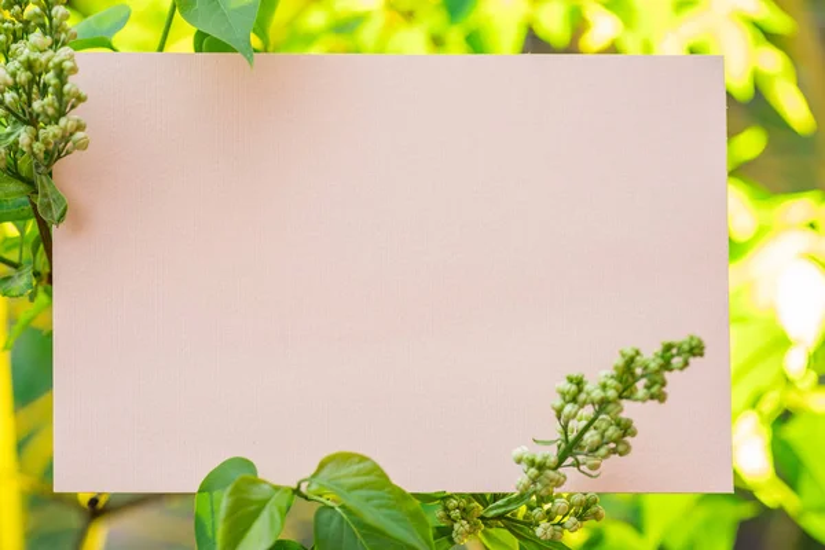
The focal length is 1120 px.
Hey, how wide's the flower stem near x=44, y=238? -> About 0.3 cm
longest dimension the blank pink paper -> About 20.6 cm
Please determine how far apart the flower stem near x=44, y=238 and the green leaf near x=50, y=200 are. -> About 2.9 cm
